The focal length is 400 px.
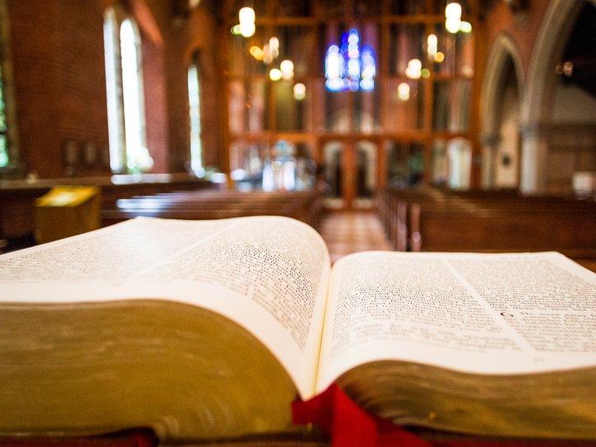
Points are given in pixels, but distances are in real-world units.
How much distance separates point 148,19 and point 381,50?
6065 mm

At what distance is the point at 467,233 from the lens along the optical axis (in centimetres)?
339

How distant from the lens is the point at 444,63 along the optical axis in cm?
1322

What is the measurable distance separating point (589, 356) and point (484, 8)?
12627 millimetres

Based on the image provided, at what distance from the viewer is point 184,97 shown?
9.83 m

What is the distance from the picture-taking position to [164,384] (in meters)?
0.49

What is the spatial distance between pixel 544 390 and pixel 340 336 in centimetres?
25

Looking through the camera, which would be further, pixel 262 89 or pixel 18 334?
pixel 262 89

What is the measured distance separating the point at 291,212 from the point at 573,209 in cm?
265

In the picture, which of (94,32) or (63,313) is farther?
(94,32)

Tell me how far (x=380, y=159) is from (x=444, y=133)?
1939 millimetres

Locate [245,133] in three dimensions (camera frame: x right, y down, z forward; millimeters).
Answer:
(-1502, -2648, 12048)

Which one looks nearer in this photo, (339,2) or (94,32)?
(94,32)

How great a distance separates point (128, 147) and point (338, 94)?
1146cm

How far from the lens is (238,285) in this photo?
0.56 metres

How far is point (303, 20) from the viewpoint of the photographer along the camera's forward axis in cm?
1136

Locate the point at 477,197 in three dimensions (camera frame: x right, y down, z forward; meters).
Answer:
(2.61, -0.38, 5.64)

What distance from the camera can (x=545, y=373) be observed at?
429 mm

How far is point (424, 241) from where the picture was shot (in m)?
3.47

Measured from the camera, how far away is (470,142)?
36.6ft

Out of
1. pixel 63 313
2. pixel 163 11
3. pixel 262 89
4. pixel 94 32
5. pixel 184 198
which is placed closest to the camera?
pixel 63 313

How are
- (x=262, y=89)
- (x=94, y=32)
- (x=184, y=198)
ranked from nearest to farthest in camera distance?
(x=184, y=198), (x=94, y=32), (x=262, y=89)

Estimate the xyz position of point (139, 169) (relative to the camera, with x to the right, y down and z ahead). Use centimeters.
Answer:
(-302, -104, 812)
